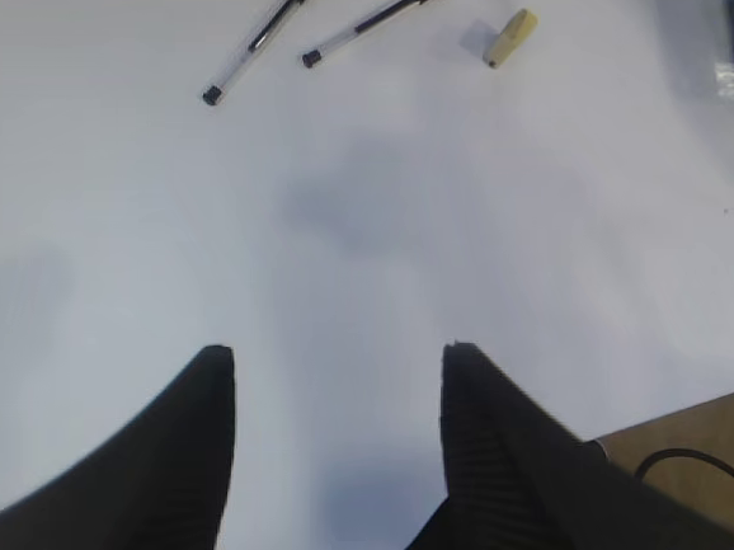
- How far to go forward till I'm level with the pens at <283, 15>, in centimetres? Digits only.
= 28.6
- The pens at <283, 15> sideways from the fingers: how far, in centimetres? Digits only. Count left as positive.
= 3.1
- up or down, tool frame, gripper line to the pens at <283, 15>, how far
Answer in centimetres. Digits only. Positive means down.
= -5.5
